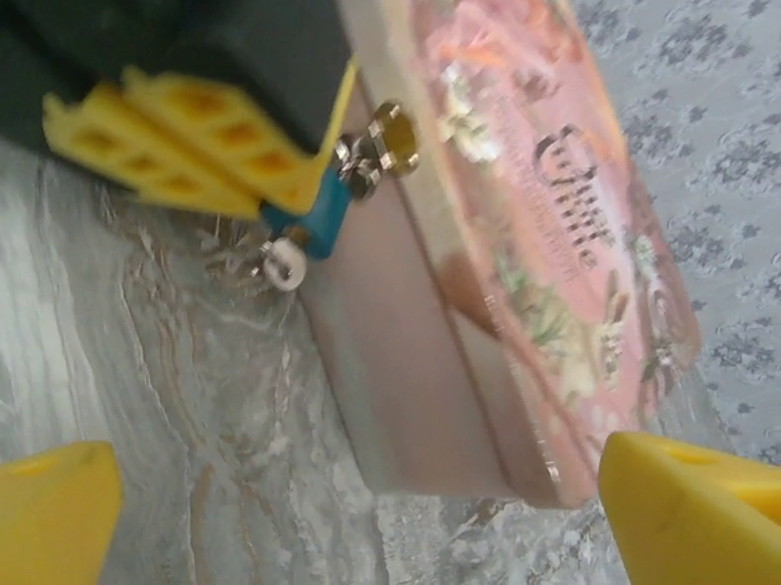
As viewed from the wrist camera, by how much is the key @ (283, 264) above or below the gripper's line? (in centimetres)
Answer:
up: 1.2 cm
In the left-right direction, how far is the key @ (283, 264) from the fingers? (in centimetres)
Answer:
left: 2.0 cm
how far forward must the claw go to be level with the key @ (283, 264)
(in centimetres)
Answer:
5.8 cm
